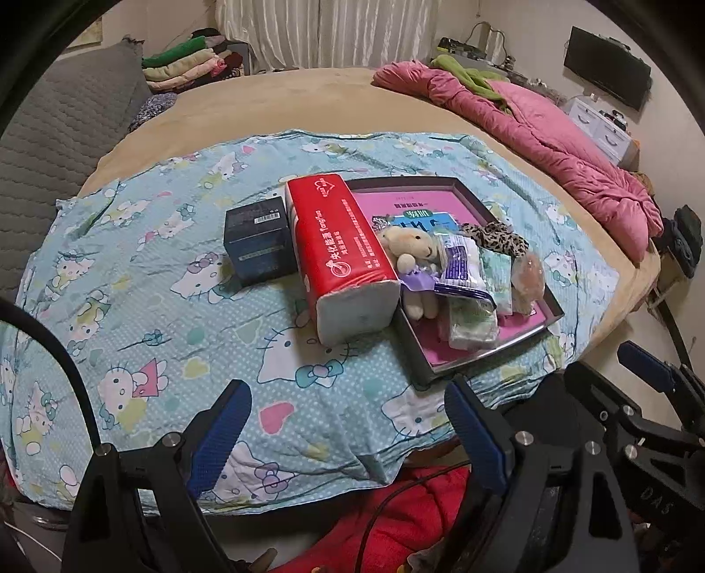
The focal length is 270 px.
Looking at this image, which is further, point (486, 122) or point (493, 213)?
point (486, 122)

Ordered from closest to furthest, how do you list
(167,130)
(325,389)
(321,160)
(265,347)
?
(325,389) < (265,347) < (321,160) < (167,130)

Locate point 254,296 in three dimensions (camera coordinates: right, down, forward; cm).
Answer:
(-11.2, -1.3, 30.4)

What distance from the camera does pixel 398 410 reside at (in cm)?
24.4

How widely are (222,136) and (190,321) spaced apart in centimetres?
55.7

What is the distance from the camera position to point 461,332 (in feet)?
0.785

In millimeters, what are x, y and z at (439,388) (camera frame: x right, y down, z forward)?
(91, 81, 254)

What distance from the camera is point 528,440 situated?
0.217ft

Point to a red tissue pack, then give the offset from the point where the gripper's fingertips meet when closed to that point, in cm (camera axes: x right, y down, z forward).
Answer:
[339, 251], offset (-0.9, -8.3, 10.0)

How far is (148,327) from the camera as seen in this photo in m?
0.263

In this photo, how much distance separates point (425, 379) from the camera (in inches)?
9.55

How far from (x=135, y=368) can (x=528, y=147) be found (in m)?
1.047

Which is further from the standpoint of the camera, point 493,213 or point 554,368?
point 493,213

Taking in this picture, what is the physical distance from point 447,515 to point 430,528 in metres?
0.023

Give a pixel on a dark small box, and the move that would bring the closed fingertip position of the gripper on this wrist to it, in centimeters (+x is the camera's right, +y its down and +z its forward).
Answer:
(257,240), offset (-10.0, -10.8, 14.5)

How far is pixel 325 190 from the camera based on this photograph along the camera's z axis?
0.281 m

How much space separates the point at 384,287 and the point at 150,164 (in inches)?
27.29

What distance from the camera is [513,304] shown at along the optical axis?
0.966 feet

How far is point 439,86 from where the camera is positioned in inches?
29.41
